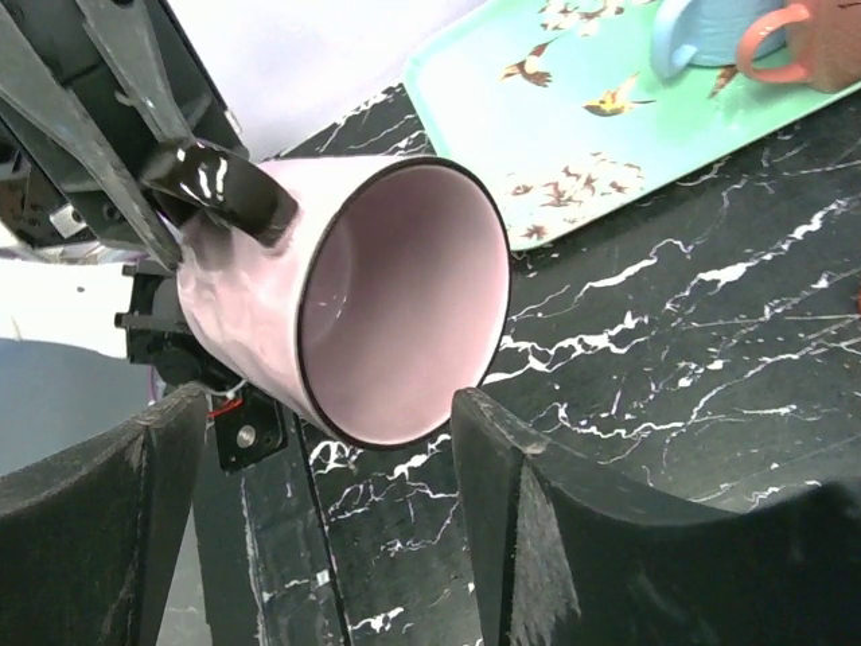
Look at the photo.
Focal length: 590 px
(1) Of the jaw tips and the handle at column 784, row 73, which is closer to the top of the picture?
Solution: The handle at column 784, row 73.
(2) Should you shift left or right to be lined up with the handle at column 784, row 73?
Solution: Right.
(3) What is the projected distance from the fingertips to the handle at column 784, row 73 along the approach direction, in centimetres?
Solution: 31 centimetres.
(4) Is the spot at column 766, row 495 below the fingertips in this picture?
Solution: Yes.
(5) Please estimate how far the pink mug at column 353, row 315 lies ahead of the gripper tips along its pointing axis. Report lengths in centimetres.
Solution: 6 centimetres.
